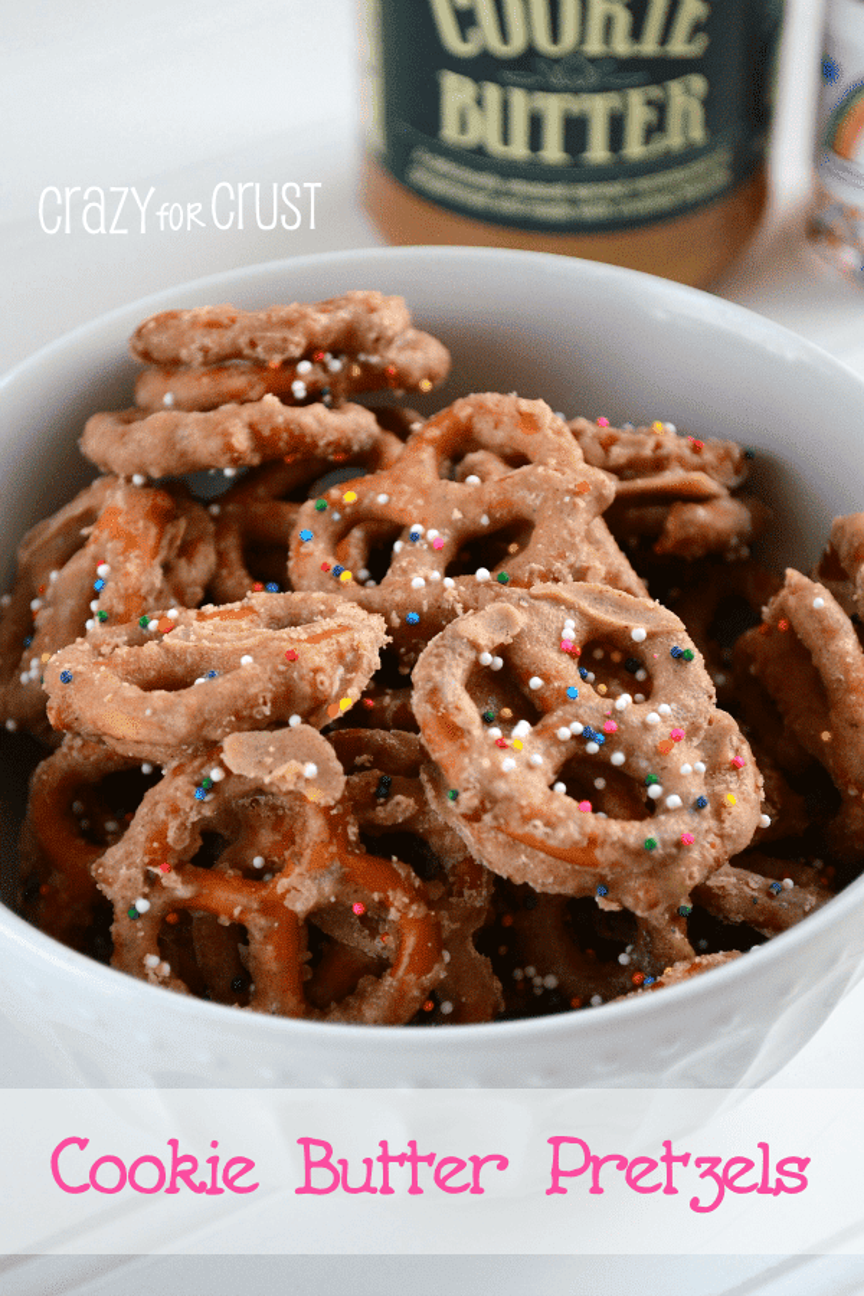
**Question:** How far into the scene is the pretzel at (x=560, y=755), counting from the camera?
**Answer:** ~273 millimetres.

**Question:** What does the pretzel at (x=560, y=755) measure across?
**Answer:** ~48 millimetres.

